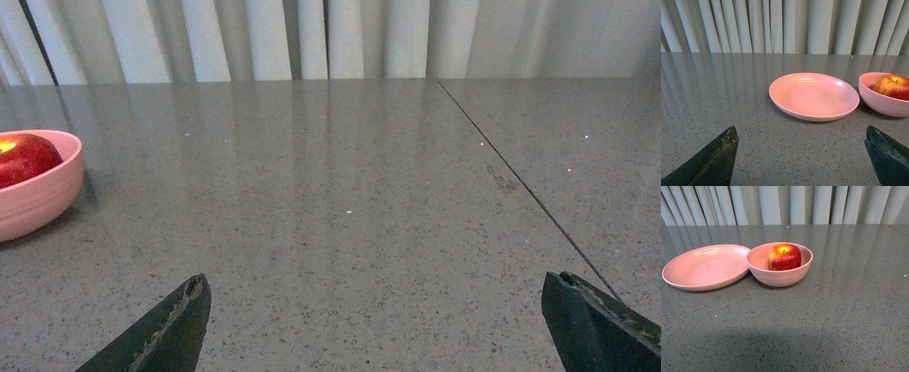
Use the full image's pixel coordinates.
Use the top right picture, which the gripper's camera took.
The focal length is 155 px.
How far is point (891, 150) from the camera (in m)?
0.077
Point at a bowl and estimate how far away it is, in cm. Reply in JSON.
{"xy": [884, 103], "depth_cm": 27.4}
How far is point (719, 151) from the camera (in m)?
0.076
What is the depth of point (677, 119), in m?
0.293
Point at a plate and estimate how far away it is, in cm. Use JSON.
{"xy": [814, 97], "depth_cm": 36.2}
